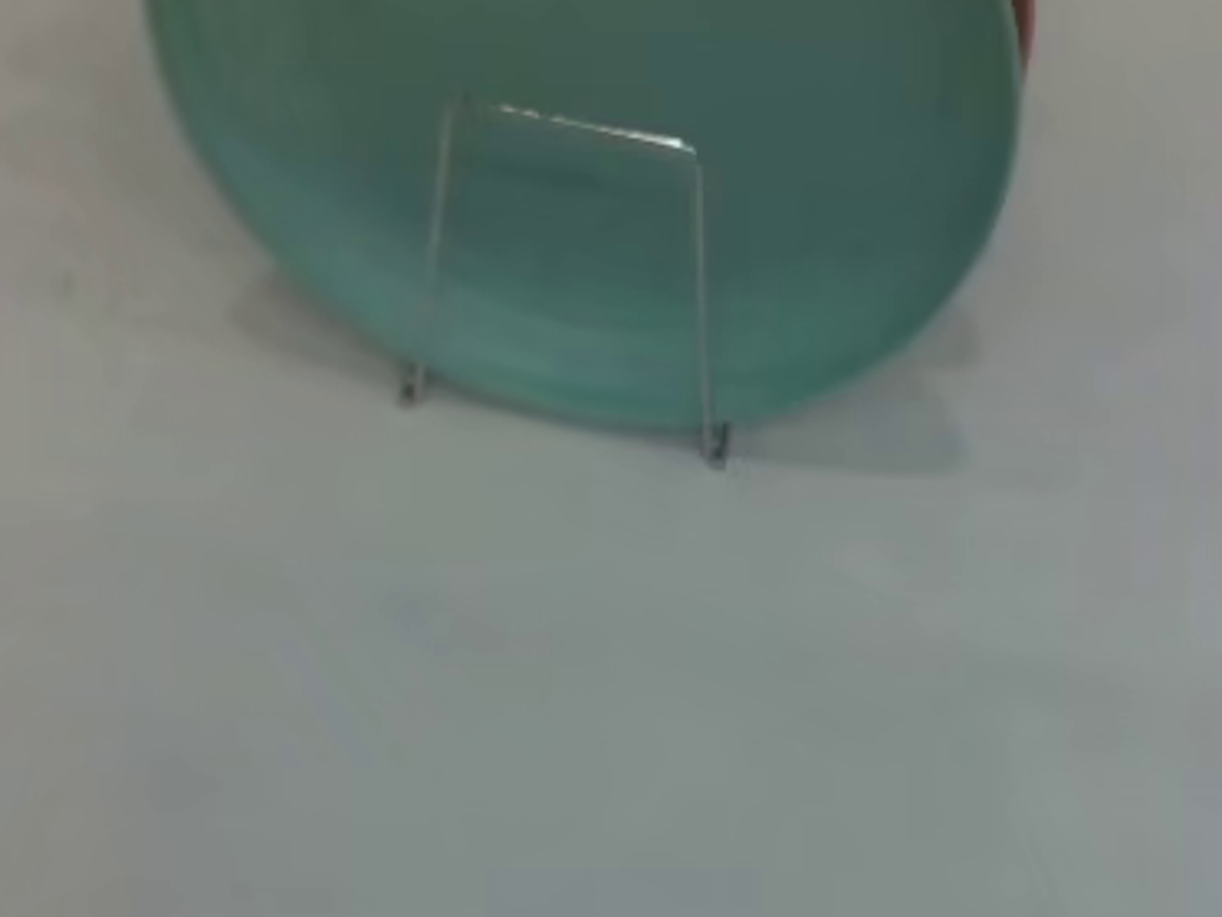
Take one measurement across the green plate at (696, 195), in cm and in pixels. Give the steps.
Actual span ~ 19.7 cm
Endpoints: (225, 195), (1003, 195)
Apparent span = 1003 - 225 = 778 px
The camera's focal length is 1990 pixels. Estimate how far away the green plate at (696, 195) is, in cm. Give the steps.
Depth = focal length * actual span / apparent span = 1990 * 19.7 / 778 = 50.4 cm
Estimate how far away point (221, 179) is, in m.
0.51
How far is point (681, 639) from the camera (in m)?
0.51
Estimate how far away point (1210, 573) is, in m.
0.54
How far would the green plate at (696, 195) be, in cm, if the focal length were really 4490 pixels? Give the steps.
Depth = focal length * actual span / apparent span = 4490 * 19.7 / 778 = 113.7 cm
